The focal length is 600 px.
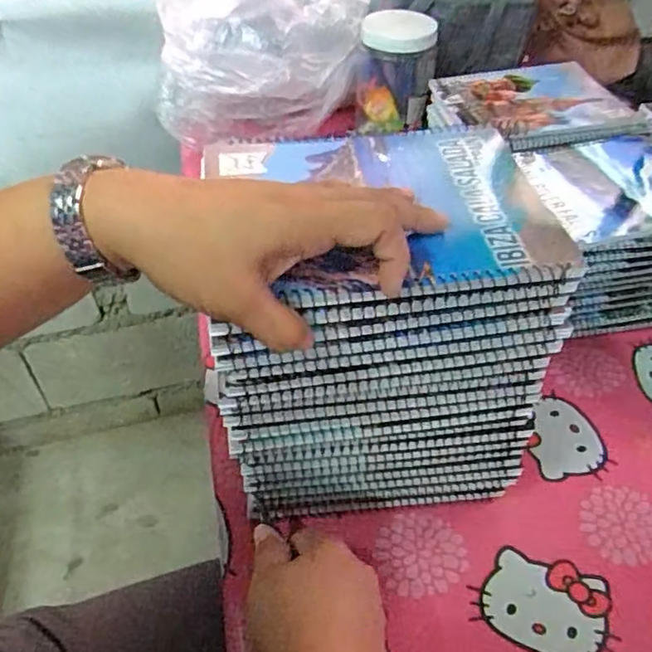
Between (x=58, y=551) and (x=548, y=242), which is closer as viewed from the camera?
(x=548, y=242)

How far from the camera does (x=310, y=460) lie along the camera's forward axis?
15.98 inches

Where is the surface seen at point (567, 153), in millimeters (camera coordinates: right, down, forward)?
(244, -174, 610)

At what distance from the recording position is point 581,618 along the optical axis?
411 millimetres

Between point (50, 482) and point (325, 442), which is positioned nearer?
point (325, 442)

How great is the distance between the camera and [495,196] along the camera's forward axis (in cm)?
36.0

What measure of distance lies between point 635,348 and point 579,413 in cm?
10.5

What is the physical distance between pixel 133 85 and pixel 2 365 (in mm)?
592

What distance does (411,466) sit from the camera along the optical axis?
0.43 m

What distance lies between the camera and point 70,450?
1300mm

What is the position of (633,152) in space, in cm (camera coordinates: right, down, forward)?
(31.5, -17.8, 61.9)

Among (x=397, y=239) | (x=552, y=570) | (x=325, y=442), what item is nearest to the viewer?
(x=397, y=239)

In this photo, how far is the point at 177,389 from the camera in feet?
4.36

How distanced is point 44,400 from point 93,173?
1.09m

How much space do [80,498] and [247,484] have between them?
0.97 meters

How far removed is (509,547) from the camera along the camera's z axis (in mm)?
445

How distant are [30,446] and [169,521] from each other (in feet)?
1.17

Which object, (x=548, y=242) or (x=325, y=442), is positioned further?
(x=325, y=442)

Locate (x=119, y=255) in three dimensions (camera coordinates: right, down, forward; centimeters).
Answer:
(-9.4, -3.2, 27.5)

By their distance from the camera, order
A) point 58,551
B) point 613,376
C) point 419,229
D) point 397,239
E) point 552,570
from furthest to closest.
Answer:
point 58,551, point 613,376, point 552,570, point 419,229, point 397,239

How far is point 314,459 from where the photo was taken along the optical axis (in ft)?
1.33

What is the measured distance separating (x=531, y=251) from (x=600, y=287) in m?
0.28

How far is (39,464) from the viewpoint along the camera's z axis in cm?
128.3
